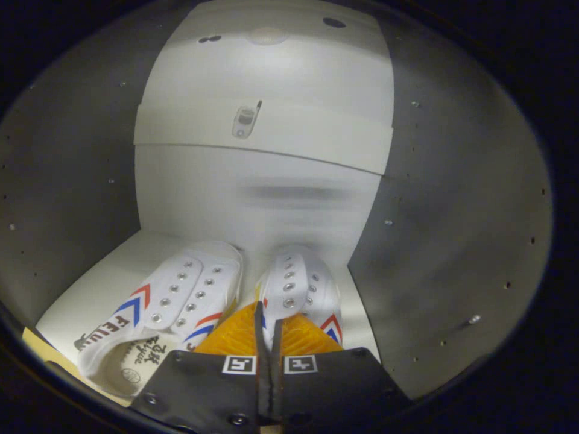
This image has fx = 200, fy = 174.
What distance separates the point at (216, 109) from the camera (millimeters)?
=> 187 mm
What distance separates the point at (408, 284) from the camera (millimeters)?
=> 129 mm
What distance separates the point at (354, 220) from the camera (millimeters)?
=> 246 mm
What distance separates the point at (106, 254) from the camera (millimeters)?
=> 172 mm
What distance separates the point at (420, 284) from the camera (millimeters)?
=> 114 mm
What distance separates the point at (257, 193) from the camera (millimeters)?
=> 233 mm
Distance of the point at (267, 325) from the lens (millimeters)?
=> 105 mm
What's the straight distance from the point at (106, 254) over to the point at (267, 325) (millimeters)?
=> 239 mm
